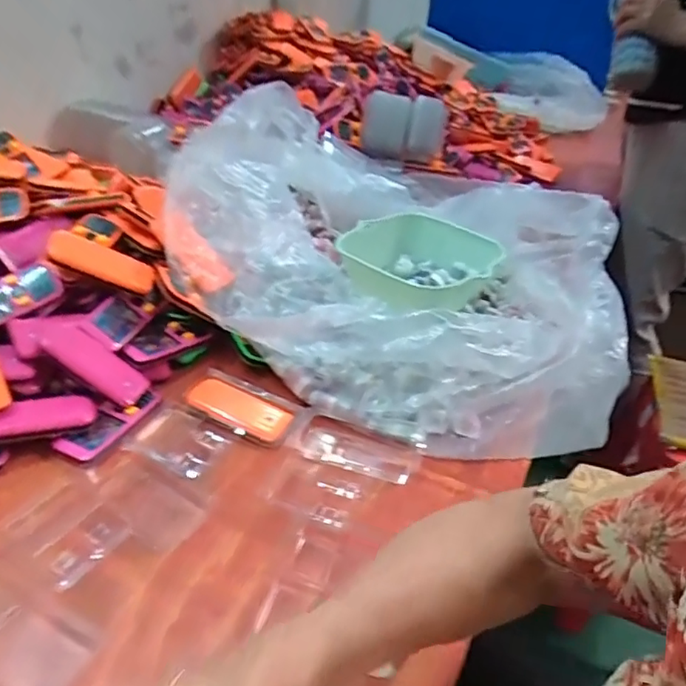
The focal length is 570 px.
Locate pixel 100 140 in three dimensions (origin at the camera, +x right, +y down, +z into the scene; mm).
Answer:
(-443, -369, 1044)

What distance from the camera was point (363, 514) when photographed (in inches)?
19.66

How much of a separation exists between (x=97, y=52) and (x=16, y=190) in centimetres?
58.9

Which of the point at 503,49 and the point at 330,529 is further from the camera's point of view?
the point at 503,49

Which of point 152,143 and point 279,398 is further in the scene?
point 152,143

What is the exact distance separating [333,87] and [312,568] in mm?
1020

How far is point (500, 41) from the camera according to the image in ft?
5.49

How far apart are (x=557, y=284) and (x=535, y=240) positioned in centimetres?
9.6

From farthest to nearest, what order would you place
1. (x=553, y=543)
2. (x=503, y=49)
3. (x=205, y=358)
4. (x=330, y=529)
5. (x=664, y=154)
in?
1. (x=503, y=49)
2. (x=664, y=154)
3. (x=205, y=358)
4. (x=330, y=529)
5. (x=553, y=543)

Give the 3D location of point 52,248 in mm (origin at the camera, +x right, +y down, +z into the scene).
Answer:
(-294, -96, 581)

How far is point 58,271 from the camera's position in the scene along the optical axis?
588mm

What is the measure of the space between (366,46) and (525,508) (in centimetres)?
147.8

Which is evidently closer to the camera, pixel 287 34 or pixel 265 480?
pixel 265 480

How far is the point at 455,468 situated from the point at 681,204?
877 mm

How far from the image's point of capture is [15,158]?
67.5 cm

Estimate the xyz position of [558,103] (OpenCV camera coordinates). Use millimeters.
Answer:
(598, -664, 1589)

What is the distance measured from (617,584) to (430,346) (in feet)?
1.00

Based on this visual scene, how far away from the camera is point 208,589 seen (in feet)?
1.41

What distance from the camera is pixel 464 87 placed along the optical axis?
149.6cm

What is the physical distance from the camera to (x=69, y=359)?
548mm

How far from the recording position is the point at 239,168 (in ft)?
2.26

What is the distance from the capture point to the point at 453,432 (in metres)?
0.59

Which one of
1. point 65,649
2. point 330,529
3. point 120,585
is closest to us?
point 65,649
